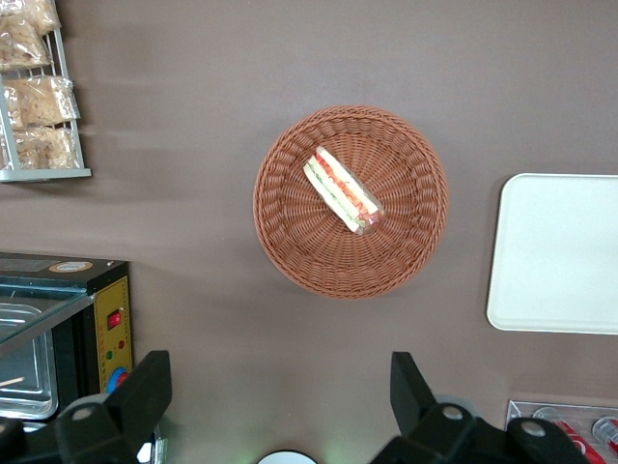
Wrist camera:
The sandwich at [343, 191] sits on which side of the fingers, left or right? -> right
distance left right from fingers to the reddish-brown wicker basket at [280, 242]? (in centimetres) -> left by 3.6 centimetres
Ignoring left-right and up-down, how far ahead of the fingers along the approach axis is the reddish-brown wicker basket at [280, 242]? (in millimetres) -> 443 millimetres
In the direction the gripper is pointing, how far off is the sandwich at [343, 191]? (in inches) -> 14.4 inches
